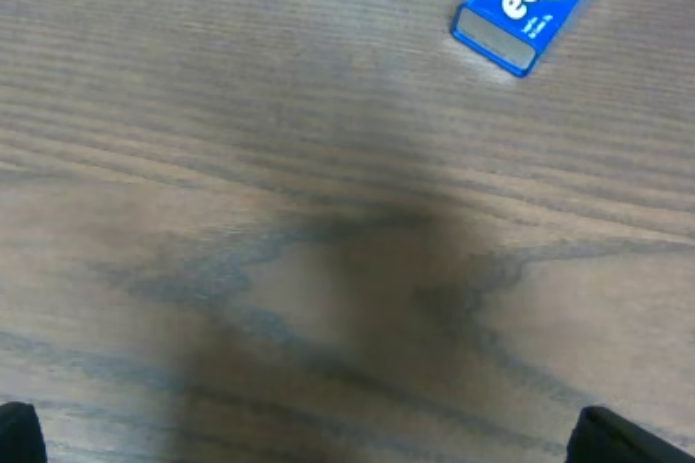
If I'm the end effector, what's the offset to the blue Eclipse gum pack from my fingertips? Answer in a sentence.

Head 8.3 cm to the right, 5.0 cm up and 17.1 cm forward.

